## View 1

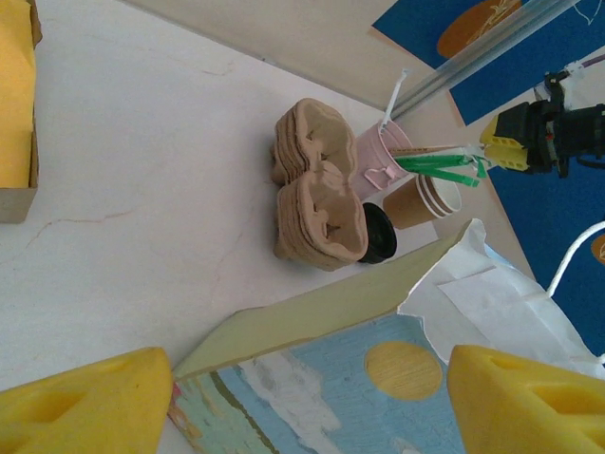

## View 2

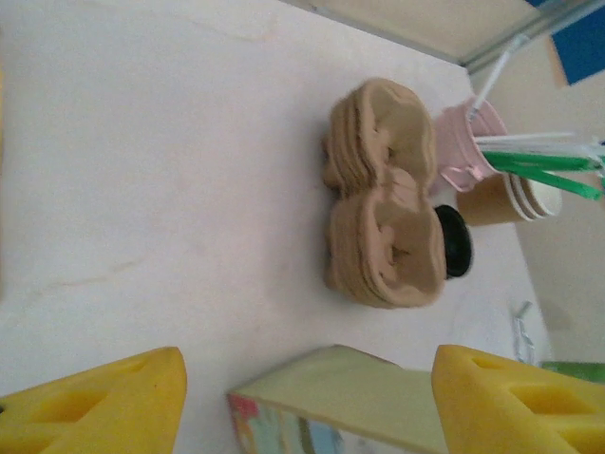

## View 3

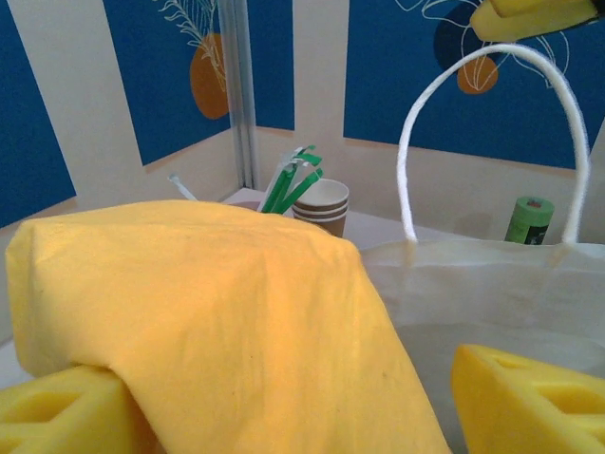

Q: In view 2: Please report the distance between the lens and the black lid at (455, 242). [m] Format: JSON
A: {"answer_m": 0.476}
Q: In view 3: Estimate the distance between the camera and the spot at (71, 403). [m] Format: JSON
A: {"answer_m": 0.070}
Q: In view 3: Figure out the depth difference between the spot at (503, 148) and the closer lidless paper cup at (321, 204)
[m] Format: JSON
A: {"answer_m": 0.108}
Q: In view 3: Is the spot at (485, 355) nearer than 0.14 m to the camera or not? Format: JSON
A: {"answer": true}
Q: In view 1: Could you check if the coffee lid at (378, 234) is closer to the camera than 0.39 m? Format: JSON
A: {"answer": false}
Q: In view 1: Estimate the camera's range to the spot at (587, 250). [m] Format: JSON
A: {"answer_m": 0.671}
